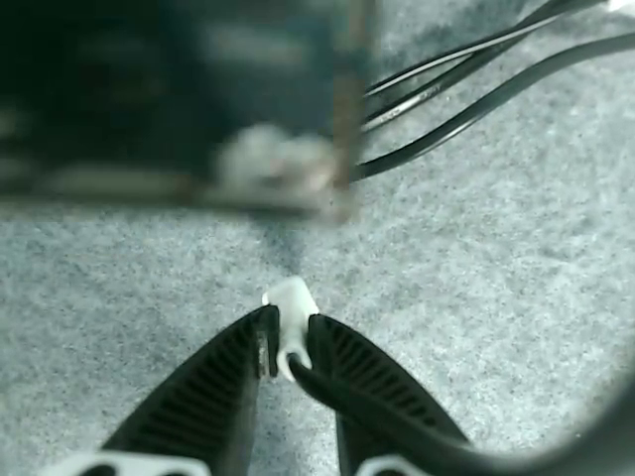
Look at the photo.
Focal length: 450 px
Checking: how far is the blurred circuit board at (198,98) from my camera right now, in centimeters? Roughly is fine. 16 centimeters
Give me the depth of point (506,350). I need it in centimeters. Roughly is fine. 18 centimeters
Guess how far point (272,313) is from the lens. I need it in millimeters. 129 millimeters
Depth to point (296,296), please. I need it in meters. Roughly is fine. 0.17 meters
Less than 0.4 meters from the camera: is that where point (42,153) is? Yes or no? Yes
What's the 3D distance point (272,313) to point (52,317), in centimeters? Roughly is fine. 10 centimeters
